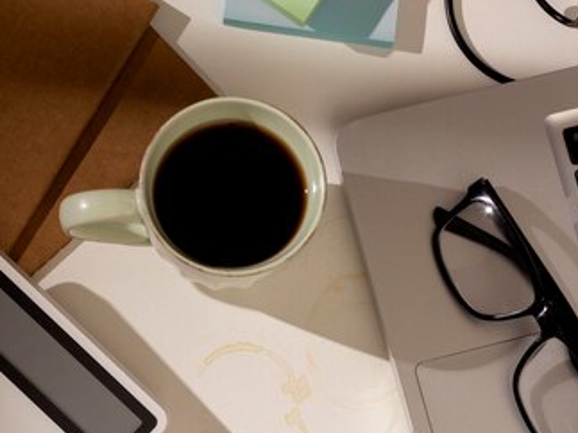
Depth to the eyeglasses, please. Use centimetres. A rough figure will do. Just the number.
81
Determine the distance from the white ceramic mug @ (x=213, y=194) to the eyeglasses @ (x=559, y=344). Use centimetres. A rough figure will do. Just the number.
16
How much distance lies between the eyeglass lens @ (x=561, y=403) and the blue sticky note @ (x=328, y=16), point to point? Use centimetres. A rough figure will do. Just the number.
20
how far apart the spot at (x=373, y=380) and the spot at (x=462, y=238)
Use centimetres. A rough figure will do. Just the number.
7
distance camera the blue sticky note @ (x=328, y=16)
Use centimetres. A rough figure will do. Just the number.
81
